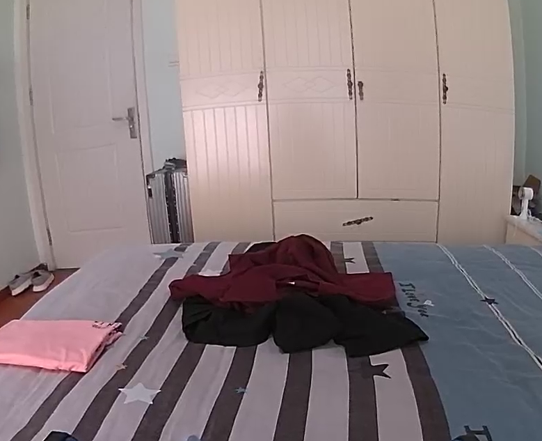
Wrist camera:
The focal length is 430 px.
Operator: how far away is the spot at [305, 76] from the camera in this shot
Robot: about 185 centimetres
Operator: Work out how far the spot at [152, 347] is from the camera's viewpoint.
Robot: about 78 centimetres
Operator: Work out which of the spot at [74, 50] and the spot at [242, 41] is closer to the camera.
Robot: the spot at [242, 41]
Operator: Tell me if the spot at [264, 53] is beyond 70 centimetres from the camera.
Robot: yes
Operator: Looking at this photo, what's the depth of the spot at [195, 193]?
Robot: about 201 centimetres
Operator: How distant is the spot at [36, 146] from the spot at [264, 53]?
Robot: about 171 centimetres
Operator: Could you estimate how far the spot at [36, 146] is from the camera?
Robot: about 257 centimetres
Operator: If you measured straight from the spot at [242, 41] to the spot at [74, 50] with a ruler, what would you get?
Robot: about 128 centimetres
